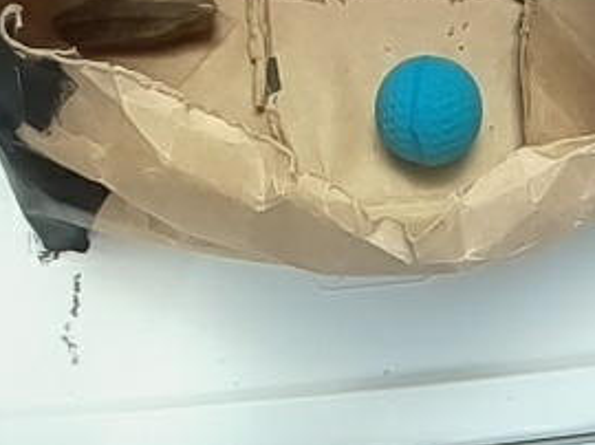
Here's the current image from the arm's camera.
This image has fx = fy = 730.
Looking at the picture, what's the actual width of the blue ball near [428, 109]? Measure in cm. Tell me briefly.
3.9 centimetres
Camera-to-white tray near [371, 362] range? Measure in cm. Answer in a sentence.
Its depth is about 28.5 centimetres.
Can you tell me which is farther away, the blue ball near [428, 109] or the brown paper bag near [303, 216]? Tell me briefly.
The blue ball.
